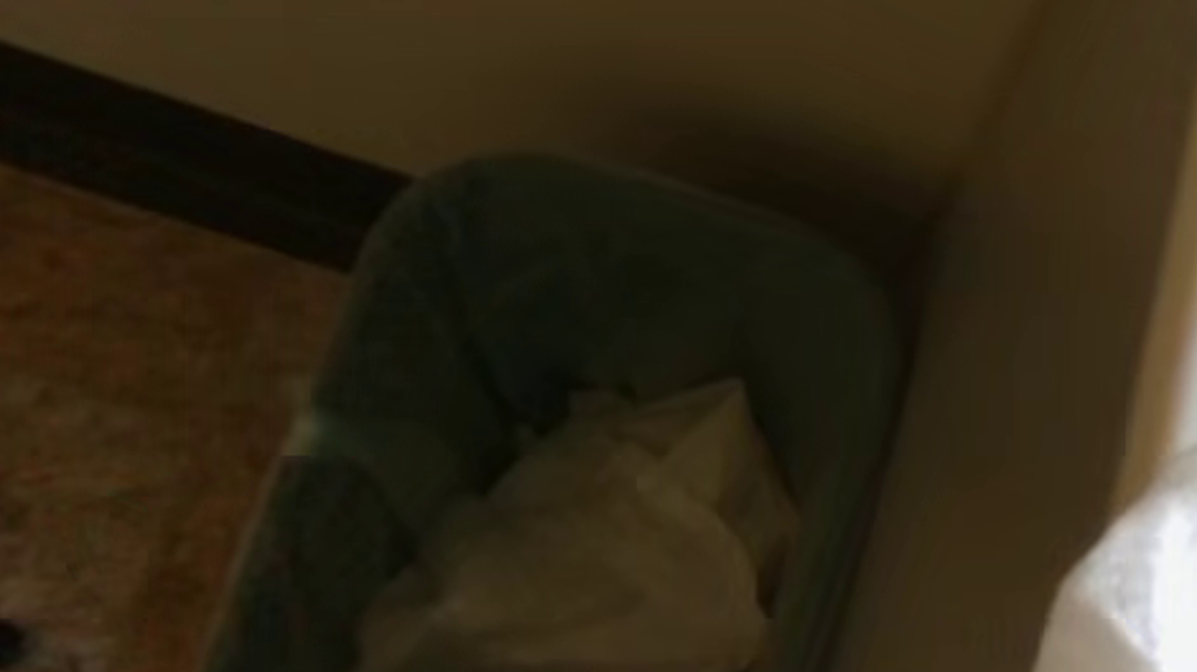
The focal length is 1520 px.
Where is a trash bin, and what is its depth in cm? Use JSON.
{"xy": [525, 281], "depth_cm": 80.8}
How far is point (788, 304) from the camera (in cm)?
79.1
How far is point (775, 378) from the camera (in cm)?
86.6
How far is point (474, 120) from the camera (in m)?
0.923
